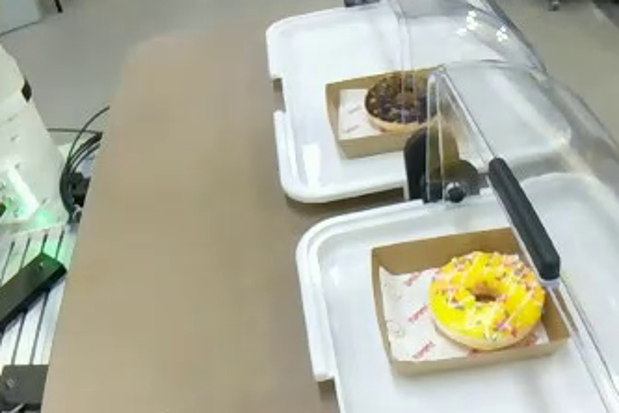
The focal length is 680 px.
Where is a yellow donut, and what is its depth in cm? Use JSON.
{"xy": [487, 296], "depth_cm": 53.9}
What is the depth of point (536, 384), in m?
0.497
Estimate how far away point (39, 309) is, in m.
0.870
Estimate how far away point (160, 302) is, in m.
0.635
